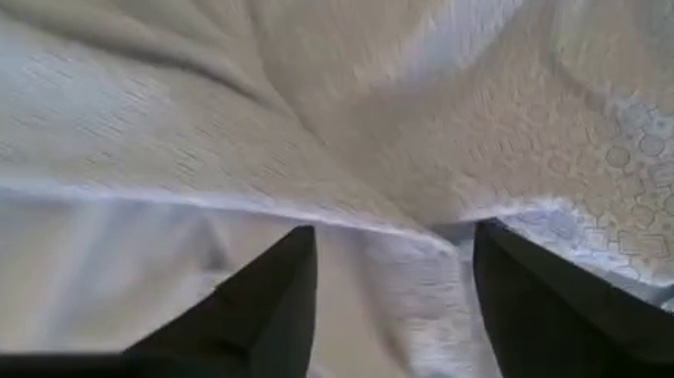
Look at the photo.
the surface at (168, 245) depth (from camera) (cm):
17
the surface at (192, 277) depth (from camera) (cm):
17
the surface at (575, 114) depth (from camera) (cm):
19
the surface at (108, 151) depth (from camera) (cm):
16
the surface at (215, 209) depth (from camera) (cm):
17
the surface at (129, 311) depth (from camera) (cm):
17
Euclidean distance the surface at (168, 245) to the surface at (215, 209) (cm):
2
distance from camera to the surface at (150, 291) (cm):
17
